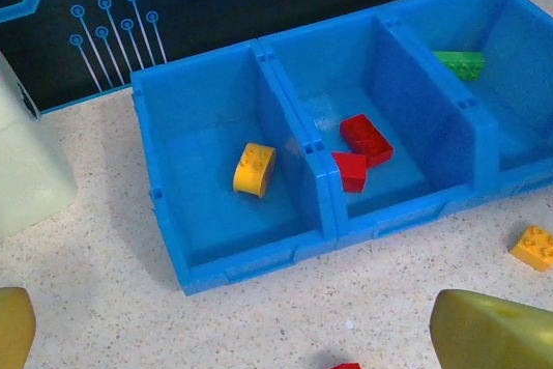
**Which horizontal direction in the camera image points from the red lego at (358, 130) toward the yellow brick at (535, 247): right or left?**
right

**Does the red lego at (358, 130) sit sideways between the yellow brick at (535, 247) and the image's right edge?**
no

